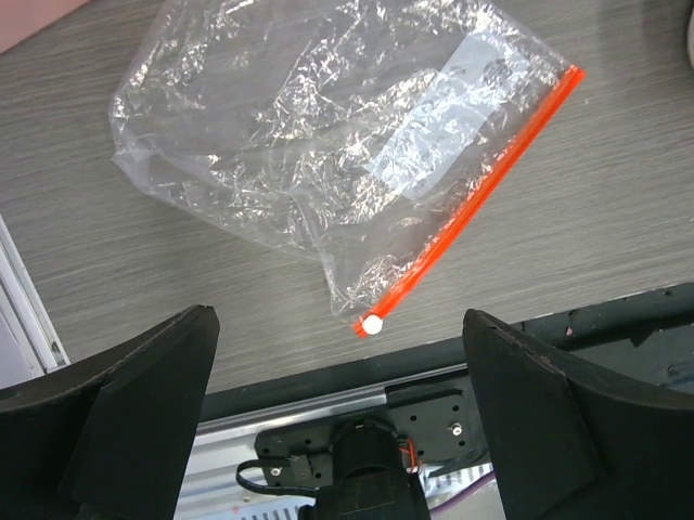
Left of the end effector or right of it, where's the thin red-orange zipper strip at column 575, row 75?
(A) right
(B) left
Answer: A
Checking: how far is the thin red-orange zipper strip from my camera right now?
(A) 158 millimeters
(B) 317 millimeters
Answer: B
